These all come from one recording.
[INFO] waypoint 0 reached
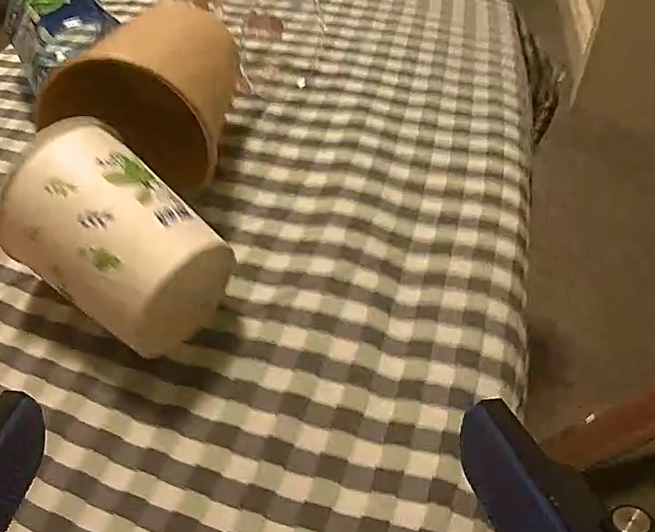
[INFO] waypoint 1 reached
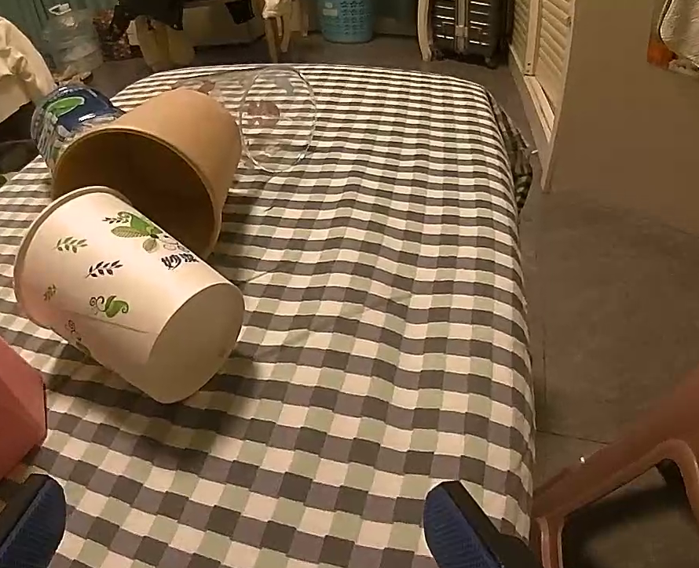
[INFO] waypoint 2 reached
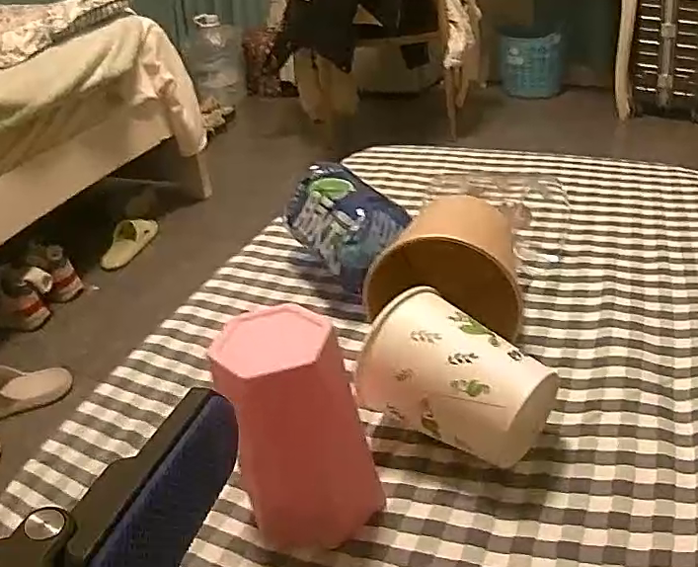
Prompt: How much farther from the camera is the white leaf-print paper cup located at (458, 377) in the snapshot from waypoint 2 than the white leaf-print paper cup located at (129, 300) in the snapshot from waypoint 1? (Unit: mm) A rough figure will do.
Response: 114 millimetres

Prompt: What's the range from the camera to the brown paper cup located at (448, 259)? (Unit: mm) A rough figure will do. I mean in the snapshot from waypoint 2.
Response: about 342 millimetres

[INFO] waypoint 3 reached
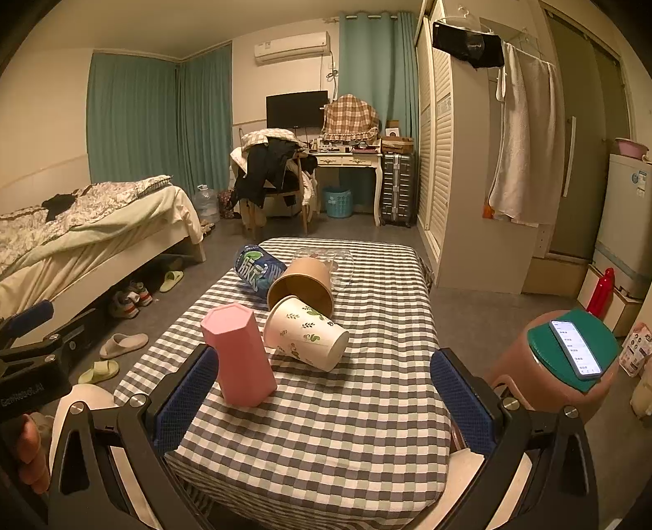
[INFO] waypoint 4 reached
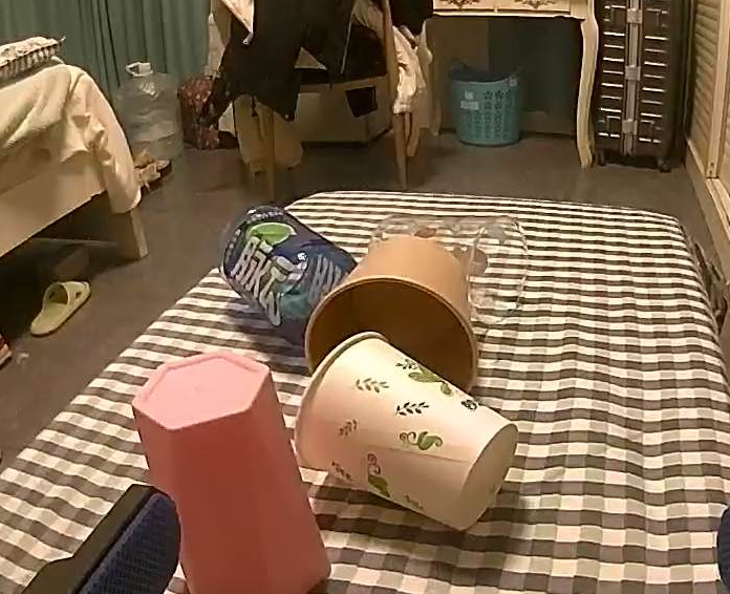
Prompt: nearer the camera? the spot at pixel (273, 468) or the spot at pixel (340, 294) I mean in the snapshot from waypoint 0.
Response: the spot at pixel (273, 468)

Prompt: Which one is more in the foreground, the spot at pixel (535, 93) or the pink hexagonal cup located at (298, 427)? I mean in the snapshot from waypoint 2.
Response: the pink hexagonal cup located at (298, 427)

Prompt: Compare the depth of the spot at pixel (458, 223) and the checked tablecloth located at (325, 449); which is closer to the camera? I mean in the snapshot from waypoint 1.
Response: the checked tablecloth located at (325, 449)

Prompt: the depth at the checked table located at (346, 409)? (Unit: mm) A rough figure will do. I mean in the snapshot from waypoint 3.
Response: about 222 millimetres

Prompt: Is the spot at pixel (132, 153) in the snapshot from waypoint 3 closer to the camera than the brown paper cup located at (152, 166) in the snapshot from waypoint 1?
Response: no

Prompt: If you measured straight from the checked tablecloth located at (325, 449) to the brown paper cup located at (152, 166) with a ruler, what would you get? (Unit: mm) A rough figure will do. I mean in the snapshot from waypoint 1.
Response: about 181 millimetres

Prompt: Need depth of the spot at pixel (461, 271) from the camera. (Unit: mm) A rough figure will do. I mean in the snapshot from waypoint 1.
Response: about 235 millimetres

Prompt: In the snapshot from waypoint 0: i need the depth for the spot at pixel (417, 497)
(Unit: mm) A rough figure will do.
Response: about 177 millimetres

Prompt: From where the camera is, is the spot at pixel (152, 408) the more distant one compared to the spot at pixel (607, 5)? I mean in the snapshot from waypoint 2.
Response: no

